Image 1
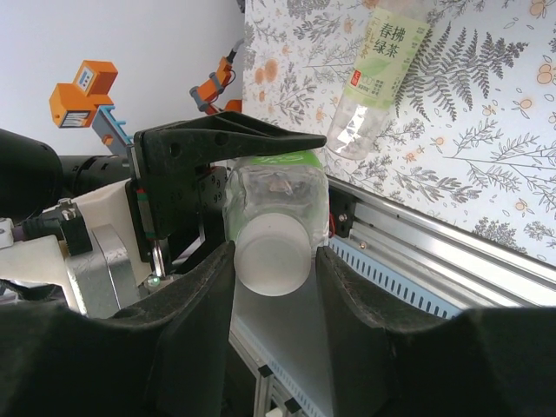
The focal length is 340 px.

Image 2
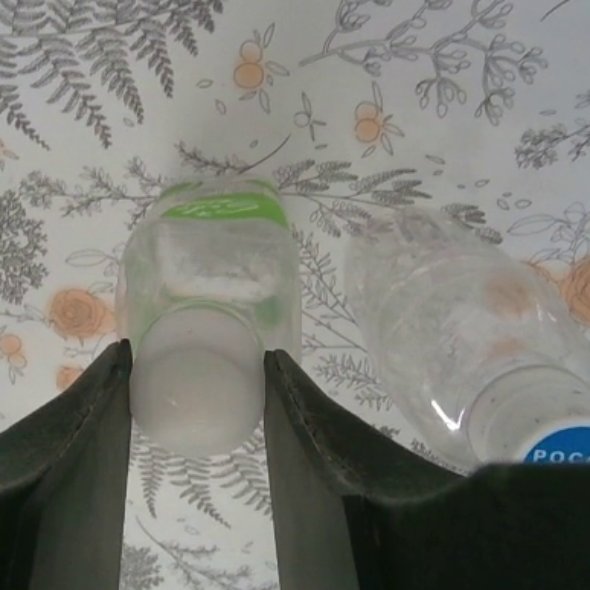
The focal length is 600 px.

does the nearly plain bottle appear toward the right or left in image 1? right
